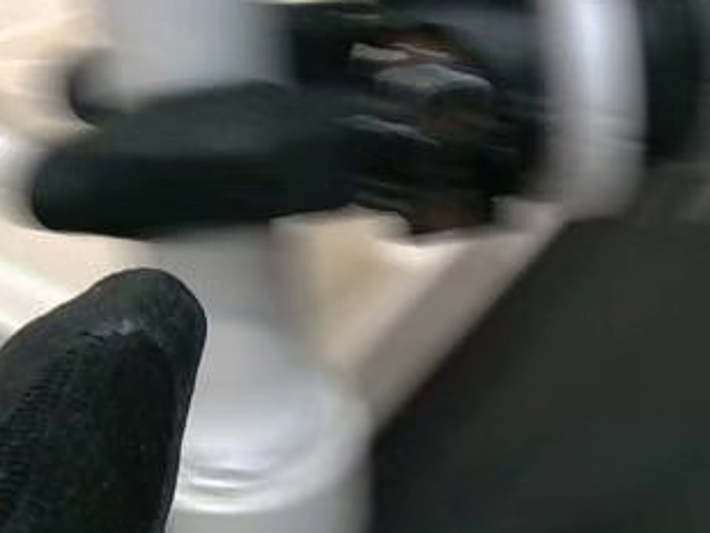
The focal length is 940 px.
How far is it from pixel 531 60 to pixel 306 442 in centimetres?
13.0

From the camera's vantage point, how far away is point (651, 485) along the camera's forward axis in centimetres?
29.7

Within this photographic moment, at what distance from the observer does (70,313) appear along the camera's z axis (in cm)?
8.6

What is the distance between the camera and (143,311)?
89mm

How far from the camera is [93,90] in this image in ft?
0.681

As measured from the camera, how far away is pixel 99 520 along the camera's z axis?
7.5 cm

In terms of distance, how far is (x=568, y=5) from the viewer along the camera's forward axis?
168mm

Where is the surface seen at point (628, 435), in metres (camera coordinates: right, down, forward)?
(0.092, 0.057, 0.314)

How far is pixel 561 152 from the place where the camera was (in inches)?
6.90

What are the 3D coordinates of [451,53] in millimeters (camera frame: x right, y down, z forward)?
(18, -41, 176)

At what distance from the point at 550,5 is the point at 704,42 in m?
0.034

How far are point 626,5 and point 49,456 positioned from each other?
13.8cm

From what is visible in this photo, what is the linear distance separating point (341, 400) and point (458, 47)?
0.126 m

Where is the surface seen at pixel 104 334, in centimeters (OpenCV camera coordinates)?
(-2.1, 0.6, 8.3)

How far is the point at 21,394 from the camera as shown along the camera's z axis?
0.075 metres

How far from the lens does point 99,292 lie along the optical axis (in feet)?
0.301
